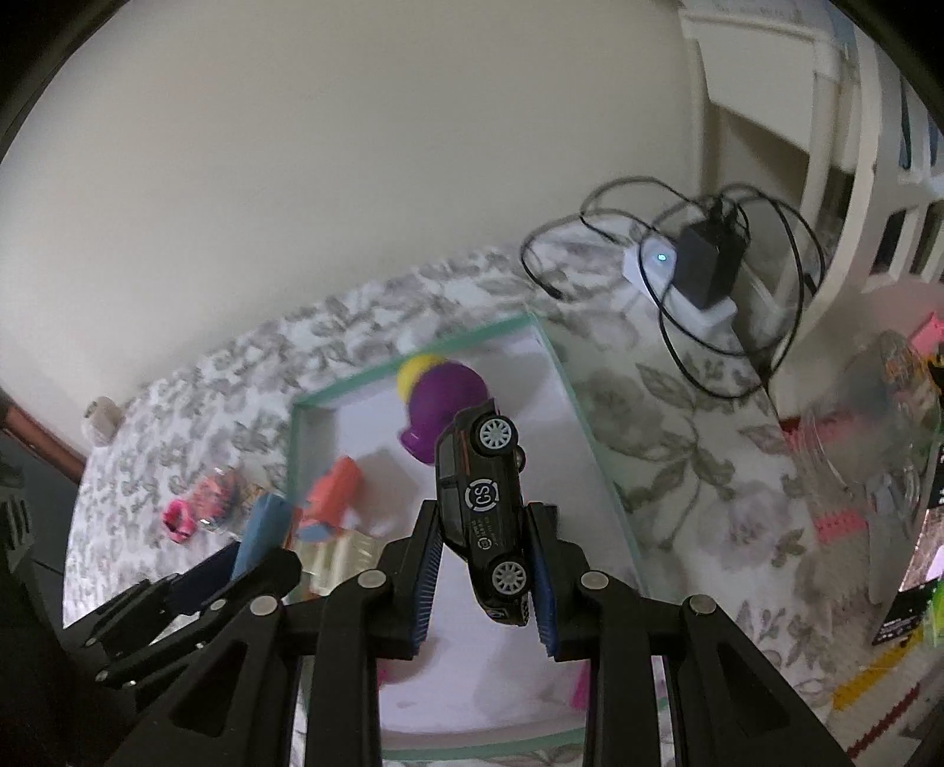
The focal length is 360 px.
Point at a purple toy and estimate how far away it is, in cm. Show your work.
Position in the image: (440, 407)
Opposite edges: (403, 445), (468, 367)
Size in the image = sqrt((468 - 403)^2 + (445 - 367)^2) = 102 px
Physical size: about 6.8 cm
Distance = focal length * physical size / size in the image = 360 * 6.8 / 102 = 24.0 cm
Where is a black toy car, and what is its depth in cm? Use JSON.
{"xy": [481, 514], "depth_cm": 10.1}
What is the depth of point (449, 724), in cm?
16.7
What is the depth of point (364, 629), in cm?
6.2
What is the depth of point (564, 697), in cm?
16.3
